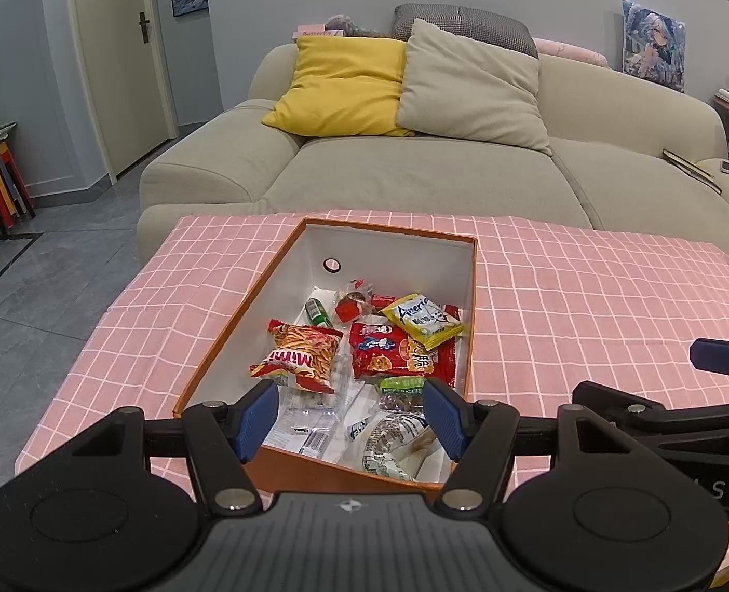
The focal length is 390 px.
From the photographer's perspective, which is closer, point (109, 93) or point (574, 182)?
point (574, 182)

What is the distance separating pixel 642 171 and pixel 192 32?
8.981 feet

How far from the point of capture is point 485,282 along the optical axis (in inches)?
21.24

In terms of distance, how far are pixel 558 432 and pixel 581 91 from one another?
140.0cm

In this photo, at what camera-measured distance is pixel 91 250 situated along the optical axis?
4.516 feet

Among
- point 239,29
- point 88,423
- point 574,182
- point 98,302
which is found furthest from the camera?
point 239,29

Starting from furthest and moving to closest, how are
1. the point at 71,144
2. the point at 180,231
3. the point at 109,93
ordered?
the point at 109,93
the point at 71,144
the point at 180,231

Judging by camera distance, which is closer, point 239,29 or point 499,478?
point 499,478

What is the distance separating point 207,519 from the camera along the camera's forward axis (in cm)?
5.5

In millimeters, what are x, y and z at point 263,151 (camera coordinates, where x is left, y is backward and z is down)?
(250, -897, -362)

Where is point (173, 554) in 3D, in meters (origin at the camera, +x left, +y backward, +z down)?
(0.028, -0.043, 0.039)

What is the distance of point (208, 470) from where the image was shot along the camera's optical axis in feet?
0.22

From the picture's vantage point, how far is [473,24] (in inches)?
39.62

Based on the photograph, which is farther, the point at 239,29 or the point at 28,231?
the point at 28,231

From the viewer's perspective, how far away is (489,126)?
0.93 m

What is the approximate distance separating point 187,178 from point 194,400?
65.5 cm

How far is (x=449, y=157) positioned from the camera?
86.8 cm

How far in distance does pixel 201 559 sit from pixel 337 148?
990mm

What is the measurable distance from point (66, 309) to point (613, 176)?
1.81 meters

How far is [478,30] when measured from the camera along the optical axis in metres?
1.00

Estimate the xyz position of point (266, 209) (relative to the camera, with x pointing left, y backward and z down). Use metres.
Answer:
(0.200, -0.761, -0.177)

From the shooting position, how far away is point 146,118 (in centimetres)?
220.3

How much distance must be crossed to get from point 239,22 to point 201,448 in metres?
1.67
